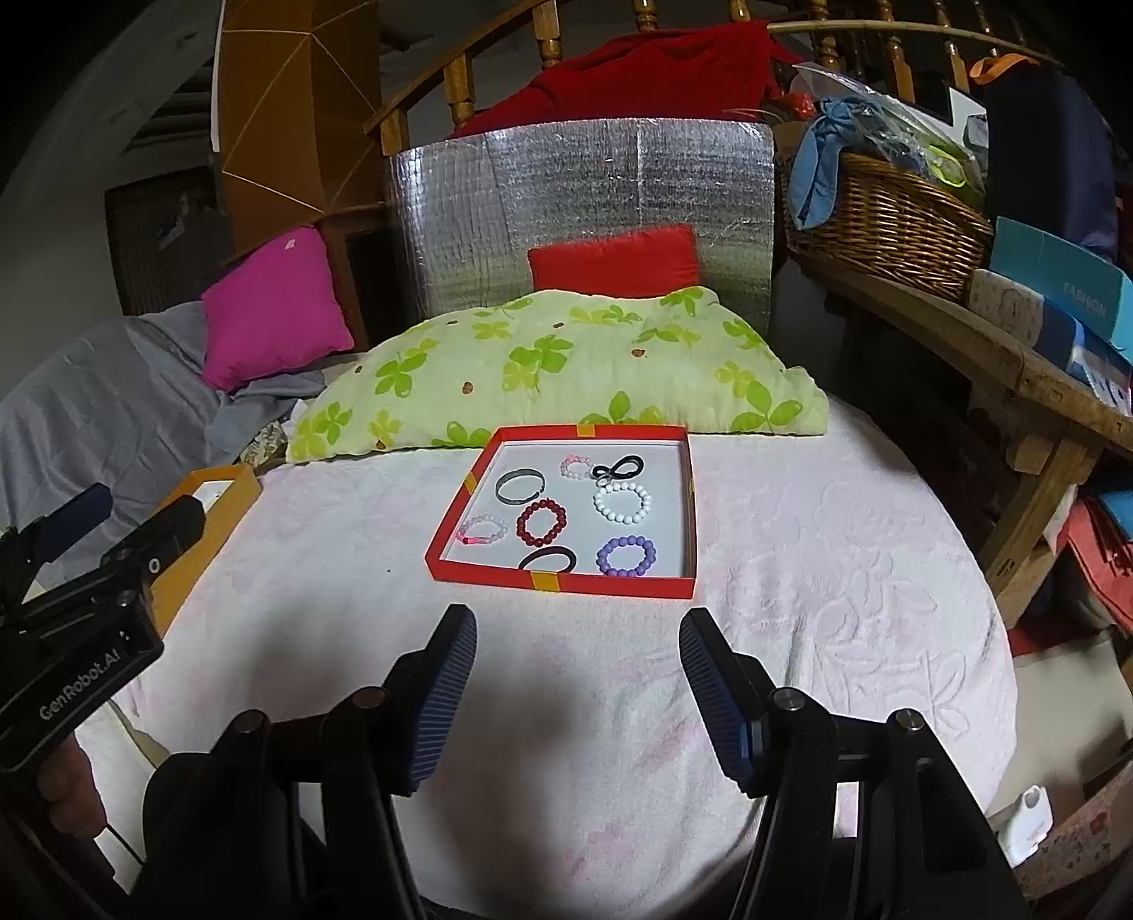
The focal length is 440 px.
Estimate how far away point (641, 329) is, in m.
0.69
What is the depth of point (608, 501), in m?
0.50
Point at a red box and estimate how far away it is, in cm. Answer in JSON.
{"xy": [446, 570], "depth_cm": 42.2}
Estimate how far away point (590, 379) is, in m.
0.60
